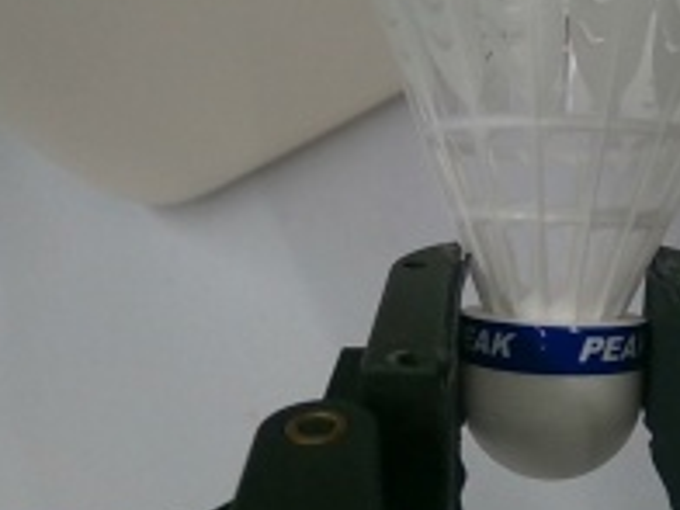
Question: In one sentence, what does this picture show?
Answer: The picture shows a dark gripper holding a white shuttlecock in front of a pale background.

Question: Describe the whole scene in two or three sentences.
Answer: A white shuttlecock with a blue band around its base is held upright between two dark gripper fingers, with its rounded base pointing down. Behind it is a plain pale surface, and a smooth beige object with a rounded corner is at the upper left.

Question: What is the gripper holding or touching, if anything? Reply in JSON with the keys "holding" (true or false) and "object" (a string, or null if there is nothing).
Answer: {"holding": true, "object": "white shuttlecock"}

Question: camera to the spot at pixel 272,261 distance pls
Answer in millimetres. Roughly is fine. Answer in a sentence.
Answer: In this image, the depth of the spot at pixel 272,261 is roughly 226 millimeters.

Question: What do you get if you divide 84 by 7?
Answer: 84 divided by 7 is 12.

